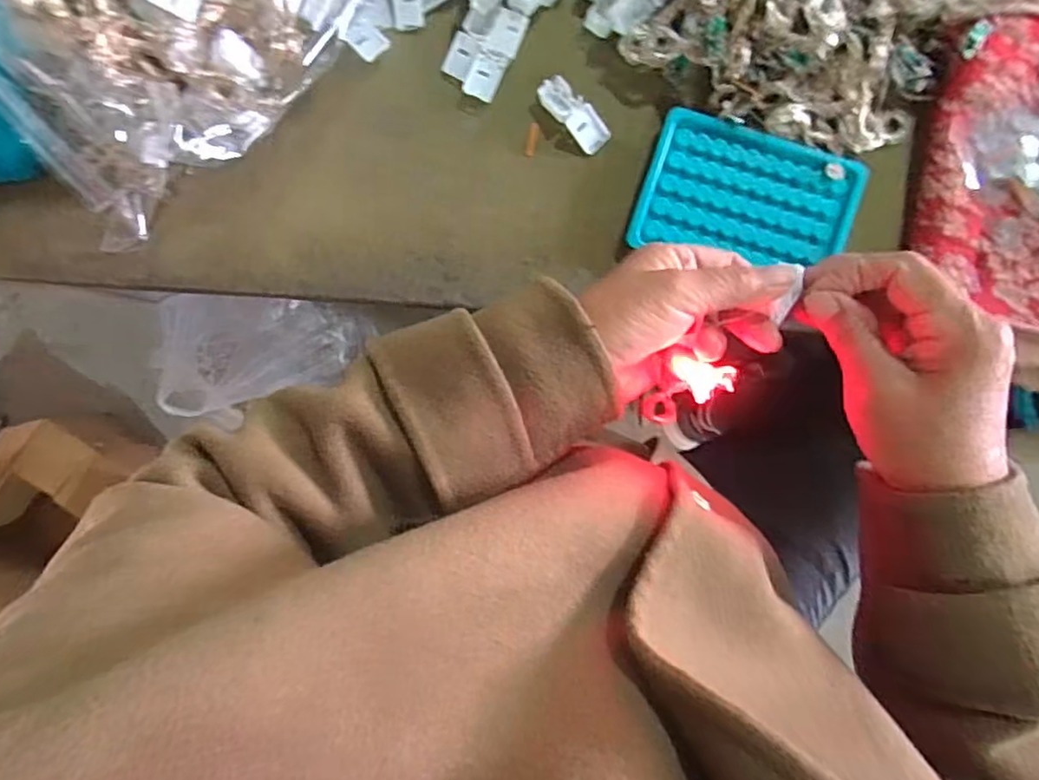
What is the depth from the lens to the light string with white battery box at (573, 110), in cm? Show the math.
Edge pixels: (543, 80), (603, 147)
Physical size across the view ≈ 6.0 cm
Size in the image = √((603 - 543)² + (147 - 80)²) = 90 px
Focal length ≈ 600 px
Depth = focal length · physical size / size in the image = 600 · 6.0 / 90 = 40.0 cm
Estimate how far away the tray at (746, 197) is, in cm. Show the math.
Edge pixels: (644, 174), (849, 236)
Physical size across the view ≈ 13.9 cm
Size in the image = √((849 - 644)² + (236 - 174)²) = 214 px
Depth = focal length · physical size / size in the image = 600 · 13.9 / 214 = 39.0 cm
